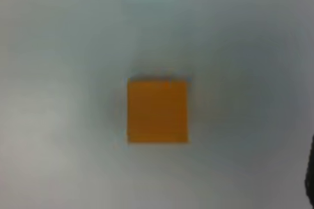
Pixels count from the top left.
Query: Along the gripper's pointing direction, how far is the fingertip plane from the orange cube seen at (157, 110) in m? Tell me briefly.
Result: Something like 0.118 metres.
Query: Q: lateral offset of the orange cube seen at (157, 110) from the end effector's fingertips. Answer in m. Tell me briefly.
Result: Roughly 0.018 metres to the right.
